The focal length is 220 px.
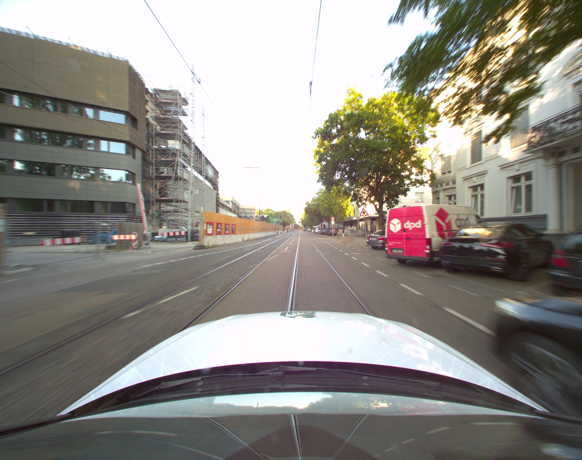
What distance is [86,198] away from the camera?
22.1 meters

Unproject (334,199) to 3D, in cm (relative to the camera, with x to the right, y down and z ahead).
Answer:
(724, -534, 3984)

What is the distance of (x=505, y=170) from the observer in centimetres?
1246

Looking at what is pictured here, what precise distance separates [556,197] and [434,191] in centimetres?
1016

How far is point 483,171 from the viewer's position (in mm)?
13829

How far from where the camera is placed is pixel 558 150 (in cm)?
975

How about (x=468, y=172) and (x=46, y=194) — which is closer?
(x=468, y=172)

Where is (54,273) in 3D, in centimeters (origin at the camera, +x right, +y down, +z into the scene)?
(-891, 162, 807)

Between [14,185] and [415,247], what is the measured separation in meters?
32.9

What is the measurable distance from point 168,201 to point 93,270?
24.0 meters

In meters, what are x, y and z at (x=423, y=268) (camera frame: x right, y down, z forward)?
(4.96, 1.53, 8.40)

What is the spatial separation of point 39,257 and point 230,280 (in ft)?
47.0

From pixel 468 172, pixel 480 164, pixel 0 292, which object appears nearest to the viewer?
pixel 0 292

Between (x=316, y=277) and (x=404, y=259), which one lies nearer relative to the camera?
(x=316, y=277)

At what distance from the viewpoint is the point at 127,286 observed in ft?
19.3

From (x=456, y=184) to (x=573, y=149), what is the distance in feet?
25.7

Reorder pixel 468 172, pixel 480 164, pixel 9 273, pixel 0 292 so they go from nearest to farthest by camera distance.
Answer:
pixel 0 292 < pixel 9 273 < pixel 480 164 < pixel 468 172

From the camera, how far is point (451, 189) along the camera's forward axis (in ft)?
58.2

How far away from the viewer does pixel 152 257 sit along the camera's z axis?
12257 mm

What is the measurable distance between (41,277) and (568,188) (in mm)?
21153

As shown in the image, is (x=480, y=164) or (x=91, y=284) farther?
(x=480, y=164)

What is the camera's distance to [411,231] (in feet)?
28.1

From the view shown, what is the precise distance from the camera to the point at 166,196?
28.3 meters
